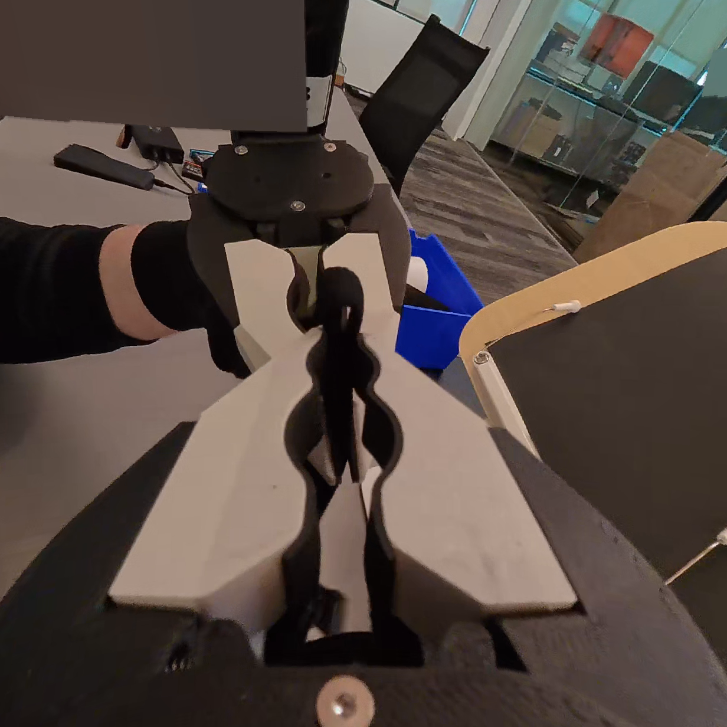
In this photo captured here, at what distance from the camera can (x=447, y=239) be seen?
2987 mm

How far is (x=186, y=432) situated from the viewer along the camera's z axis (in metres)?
0.090

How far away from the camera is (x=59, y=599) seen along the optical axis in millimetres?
60

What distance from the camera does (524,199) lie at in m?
4.406

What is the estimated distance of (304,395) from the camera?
0.102m

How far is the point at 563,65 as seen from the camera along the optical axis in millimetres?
4782

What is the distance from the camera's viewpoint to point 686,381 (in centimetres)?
32.0

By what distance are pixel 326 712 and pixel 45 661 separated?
0.113 ft

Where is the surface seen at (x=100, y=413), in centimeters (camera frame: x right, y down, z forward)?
(-23.5, 4.4, 41.1)

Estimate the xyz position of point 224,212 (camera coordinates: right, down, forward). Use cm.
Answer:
(-5.9, -6.3, 19.8)

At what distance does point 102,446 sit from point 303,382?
35.8 centimetres

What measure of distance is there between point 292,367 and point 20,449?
36.2 cm

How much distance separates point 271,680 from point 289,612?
33.3 centimetres

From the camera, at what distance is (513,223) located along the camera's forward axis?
148.33 inches

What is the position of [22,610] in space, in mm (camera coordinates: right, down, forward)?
(-45, 32, 59)

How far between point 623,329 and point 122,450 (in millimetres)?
412

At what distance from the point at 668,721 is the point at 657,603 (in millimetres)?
15

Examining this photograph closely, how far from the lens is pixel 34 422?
0.381m
